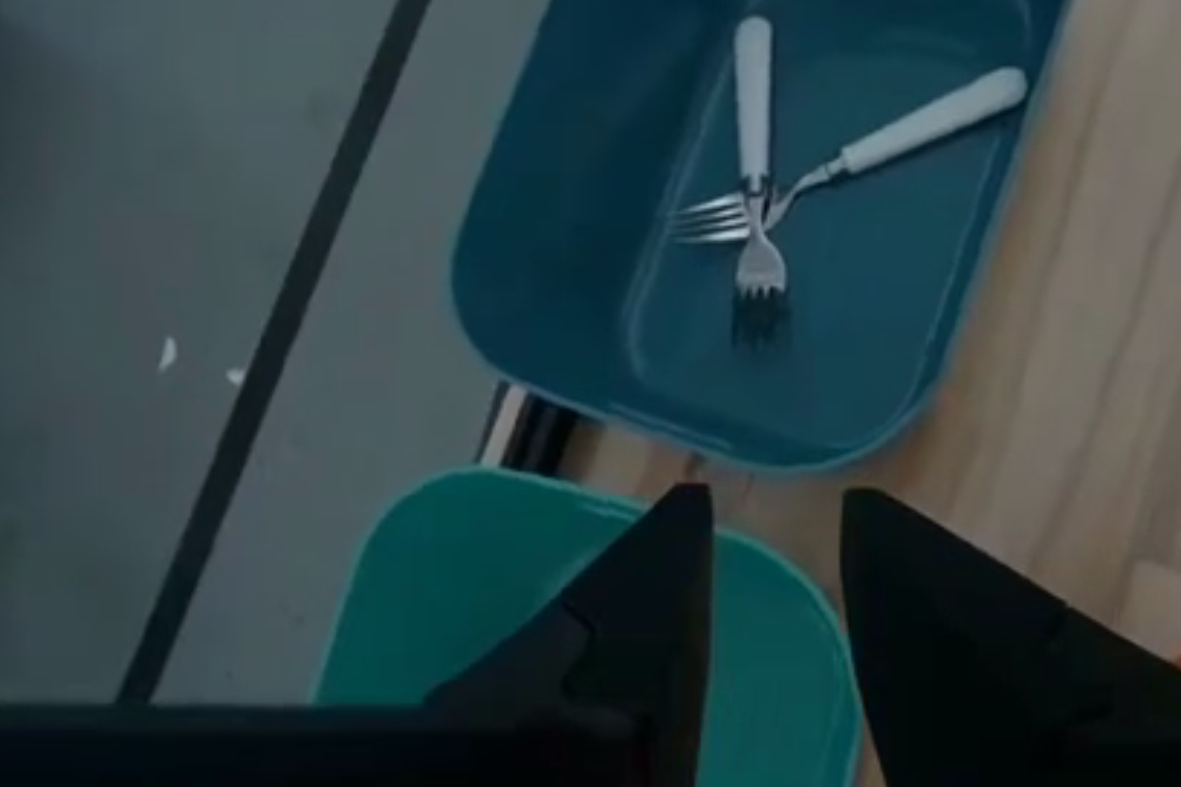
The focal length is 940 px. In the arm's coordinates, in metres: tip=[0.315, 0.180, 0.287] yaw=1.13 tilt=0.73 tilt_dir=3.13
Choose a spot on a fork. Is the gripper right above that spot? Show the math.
Fork: pixel (762, 308)
Spot straight below the gripper: (995, 634)
Gap right in the picture ≈ -0.089 m
Gap up in the picture ≈ 0.145 m
Picture right, in the arm's axes = (cos(yaw), sin(yaw)) = (cos(1.13), sin(1.13)) = (0.427, 0.904)
Picture up, in the arm's axes = (-sin(yaw), cos(yaw)) = (-0.904, 0.427)
Move = gap right * picture right + gap up * picture up = -0.089 * (0.427, 0.904) + 0.145 * (-0.904, 0.427) = (-0.169, -0.019) m
Goal = tip + move = (0.315, 0.180) + (-0.169, -0.019) = (0.146, 0.161) m
Distance to move = sqrt((-0.169)^2 + (-0.019)^2) = 0.170 m
Lined up (within 0.02 m)? 0.170 >= 0.02, so no
